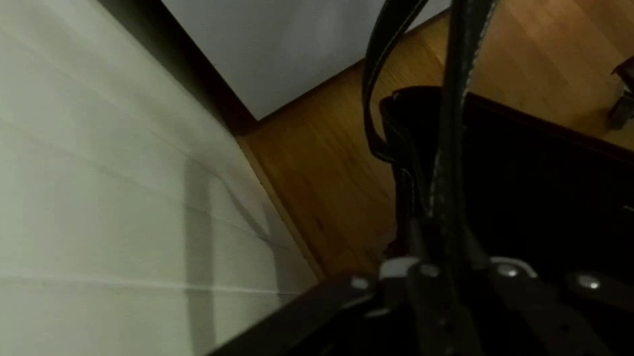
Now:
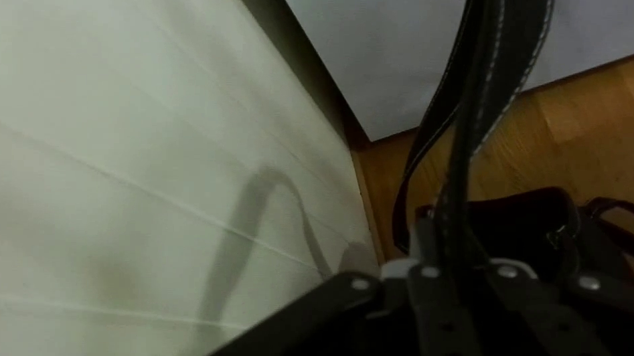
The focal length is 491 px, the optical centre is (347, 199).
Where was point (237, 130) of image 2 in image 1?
[103, 129]
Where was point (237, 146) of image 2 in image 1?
[111, 154]
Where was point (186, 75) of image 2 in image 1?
out of view
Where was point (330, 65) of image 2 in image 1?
[194, 31]
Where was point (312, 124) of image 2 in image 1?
[189, 110]
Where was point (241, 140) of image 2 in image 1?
[114, 143]
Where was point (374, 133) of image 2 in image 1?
[260, 110]
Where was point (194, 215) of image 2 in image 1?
[80, 285]
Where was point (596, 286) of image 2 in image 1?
on the gripper
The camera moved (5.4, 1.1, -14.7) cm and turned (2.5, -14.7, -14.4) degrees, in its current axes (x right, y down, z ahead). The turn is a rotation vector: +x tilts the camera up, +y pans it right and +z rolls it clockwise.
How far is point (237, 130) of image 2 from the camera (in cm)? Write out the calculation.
In image 1: (103, 129)
Lens distortion: small
With the camera's turn undone = (103, 129) rotated by (-2.5, 14.7, 14.4) degrees = (265, 117)
Disparity in x = 265 − 237 = 28 px
Pixels from centre = 265 − 347 = -82 px
Depth = (focal length × move right − pixels from centre × move ahead) / disparity = (491 × 5.4 − (-82) × (-14.7)) / 28 = (2651.4 − 1205.4) / 28 = 1446 / 28 = 51.6 cm
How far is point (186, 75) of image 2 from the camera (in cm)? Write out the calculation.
In image 1: out of view, so can't triangulate
Estimated depth ≈ 43.9 cm
